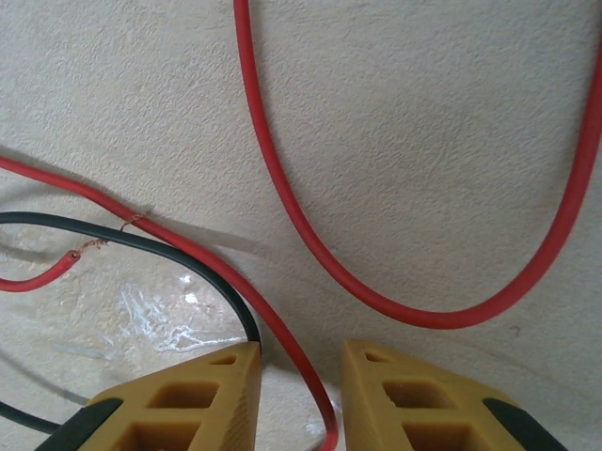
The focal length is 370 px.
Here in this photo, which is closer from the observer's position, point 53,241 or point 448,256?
point 448,256

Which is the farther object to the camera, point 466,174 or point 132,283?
point 132,283

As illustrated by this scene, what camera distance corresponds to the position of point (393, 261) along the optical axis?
85 millimetres

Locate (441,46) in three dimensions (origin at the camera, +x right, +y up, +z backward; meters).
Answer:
(0.028, 0.035, -0.073)

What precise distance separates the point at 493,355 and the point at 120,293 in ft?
0.328

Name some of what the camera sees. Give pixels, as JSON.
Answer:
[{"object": "thin black wire", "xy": [198, 267]}, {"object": "thin red wire", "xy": [437, 320]}]

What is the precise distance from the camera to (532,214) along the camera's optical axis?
0.075 metres

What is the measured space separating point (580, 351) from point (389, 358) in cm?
4.1

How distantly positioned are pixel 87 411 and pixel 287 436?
0.199 feet

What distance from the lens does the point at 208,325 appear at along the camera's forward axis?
4.04 inches

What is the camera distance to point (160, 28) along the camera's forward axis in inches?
3.43

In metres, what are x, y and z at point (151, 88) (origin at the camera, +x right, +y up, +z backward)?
(-0.036, 0.033, -0.091)

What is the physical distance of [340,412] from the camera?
0.098 m

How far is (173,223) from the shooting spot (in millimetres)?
98

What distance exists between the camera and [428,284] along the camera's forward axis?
0.276 feet

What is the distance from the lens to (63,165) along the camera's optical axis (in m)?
0.103

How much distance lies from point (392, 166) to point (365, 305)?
0.034m

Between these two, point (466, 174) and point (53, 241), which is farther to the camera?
point (53, 241)
